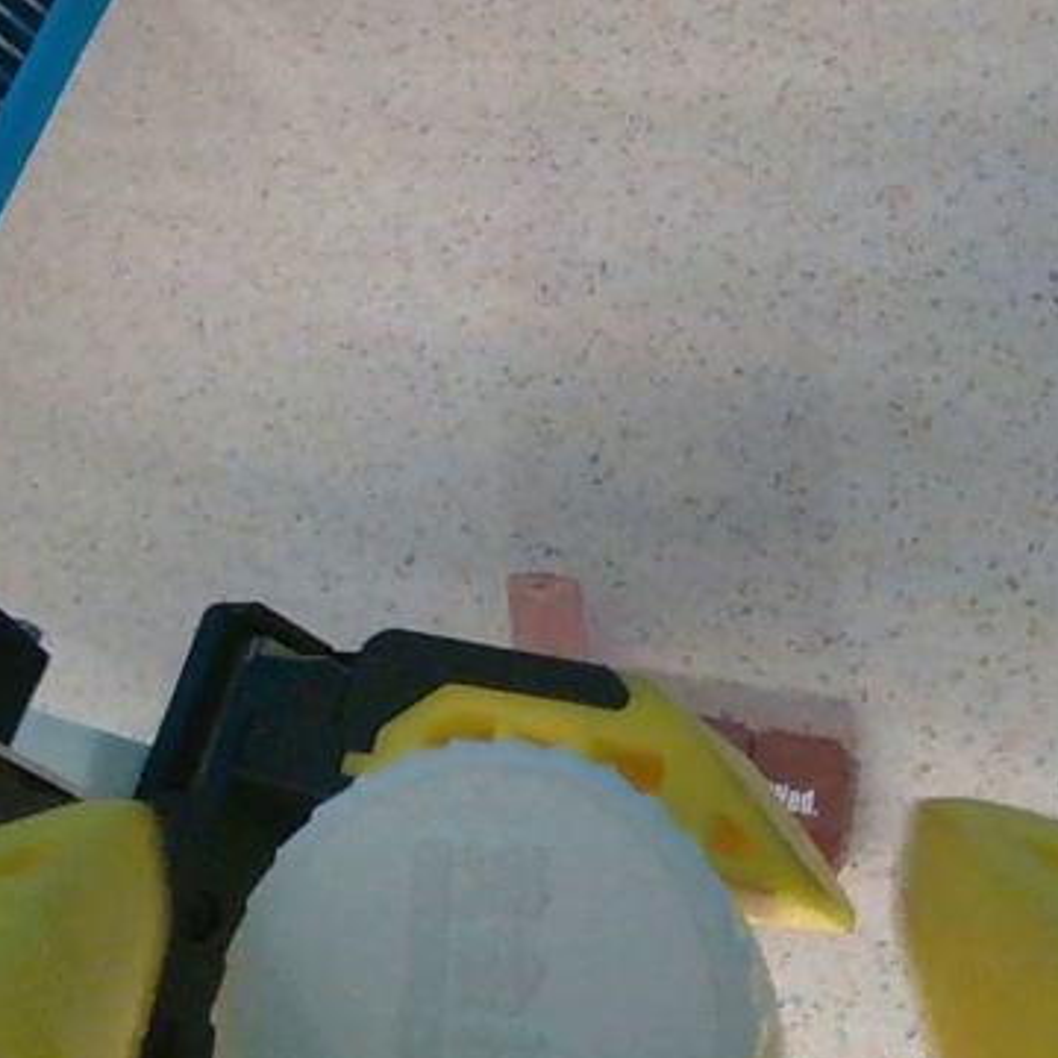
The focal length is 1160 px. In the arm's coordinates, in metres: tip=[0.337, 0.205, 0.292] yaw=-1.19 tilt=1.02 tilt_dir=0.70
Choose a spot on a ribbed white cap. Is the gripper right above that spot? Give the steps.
Ribbed white cap: pixel (498, 938)
Where the gripper would land: (744, 914)
Error right in the image ≈ 0.002 m
Error up in the image ≈ -0.006 m
Image right, in the arm's axes = (cos(yaw), sin(yaw)) = (cos(-1.19), sin(-1.19)) = (0.372, -0.928)
Image up, in the arm's axes = (-sin(yaw), cos(yaw)) = (0.928, 0.372)
Move = error right · image right + error up · image up = 0.002 · (0.372, -0.928) + (-0.006) · (0.928, 0.372) = (-0.005, -0.004) m
Target = tip + move = (0.337, 0.205) + (-0.005, -0.004) = (0.332, 0.201) m
Length of the move = √((-0.005)² + (-0.004)²) = 0.006 m
Lined up (within 0.02 m)? 0.006 < 0.02, so yes
